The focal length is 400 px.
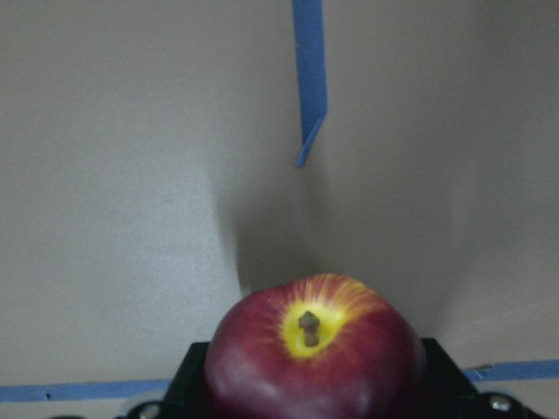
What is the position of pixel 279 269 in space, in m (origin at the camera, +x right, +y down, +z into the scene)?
(-0.002, 0.025, 0.164)

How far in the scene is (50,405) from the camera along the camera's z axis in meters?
0.193

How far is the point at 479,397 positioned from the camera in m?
0.109

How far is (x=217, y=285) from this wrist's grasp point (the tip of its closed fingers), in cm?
4.8

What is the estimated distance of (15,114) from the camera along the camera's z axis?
15.0 cm

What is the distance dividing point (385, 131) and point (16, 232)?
152 mm

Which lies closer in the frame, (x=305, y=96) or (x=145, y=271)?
(x=305, y=96)

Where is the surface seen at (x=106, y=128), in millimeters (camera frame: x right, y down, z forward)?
(-66, -29, 149)

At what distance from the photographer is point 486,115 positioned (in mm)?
141

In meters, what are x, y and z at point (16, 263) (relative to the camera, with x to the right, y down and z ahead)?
(-0.113, 0.024, 0.169)

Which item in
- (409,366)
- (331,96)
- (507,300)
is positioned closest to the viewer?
(409,366)

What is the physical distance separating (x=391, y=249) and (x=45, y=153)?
0.138 m

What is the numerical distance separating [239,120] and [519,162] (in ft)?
0.335

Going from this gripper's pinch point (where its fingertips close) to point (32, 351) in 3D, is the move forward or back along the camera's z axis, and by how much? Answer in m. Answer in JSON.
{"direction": "forward", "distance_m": 0.024}

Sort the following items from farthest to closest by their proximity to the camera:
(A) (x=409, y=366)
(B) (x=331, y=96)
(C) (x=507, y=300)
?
(C) (x=507, y=300) > (B) (x=331, y=96) > (A) (x=409, y=366)

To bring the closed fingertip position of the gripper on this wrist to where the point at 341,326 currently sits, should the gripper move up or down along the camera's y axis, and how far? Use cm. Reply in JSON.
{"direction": "up", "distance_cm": 2.3}

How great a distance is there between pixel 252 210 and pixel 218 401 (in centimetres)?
6.8

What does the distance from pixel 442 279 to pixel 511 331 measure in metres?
0.039

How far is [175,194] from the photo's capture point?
15.6cm

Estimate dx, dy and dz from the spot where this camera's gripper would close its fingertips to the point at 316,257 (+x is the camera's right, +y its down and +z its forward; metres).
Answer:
(0.002, -0.040, 0.002)

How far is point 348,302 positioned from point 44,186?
125 millimetres

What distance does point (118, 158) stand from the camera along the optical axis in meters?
0.153

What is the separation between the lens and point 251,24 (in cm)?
13.6

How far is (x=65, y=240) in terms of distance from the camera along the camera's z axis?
0.541 ft

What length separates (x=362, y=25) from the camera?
13.4 cm

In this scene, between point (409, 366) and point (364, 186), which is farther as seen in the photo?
point (364, 186)
